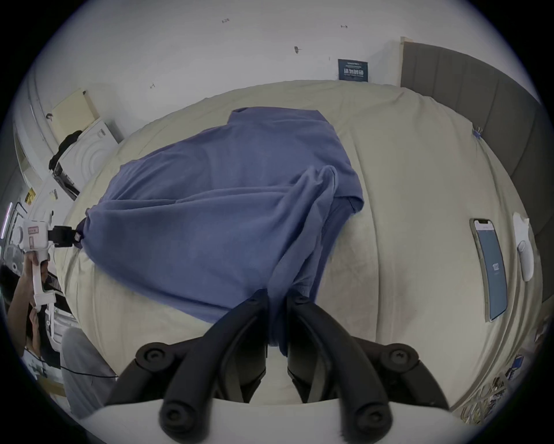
depth reading for the spot at pixel [324, 175]:
15.7 cm.
larger camera distance the spot at pixel [312, 214] or the spot at pixel [162, 225]:
The spot at pixel [162, 225].
the spot at pixel [404, 168] depth value:
17.7 cm.
depth difference (the spot at pixel [268, 130] farther than the spot at pixel [221, 249]):
6.8 cm.
the spot at pixel [200, 306] z-depth:
13.7 cm.
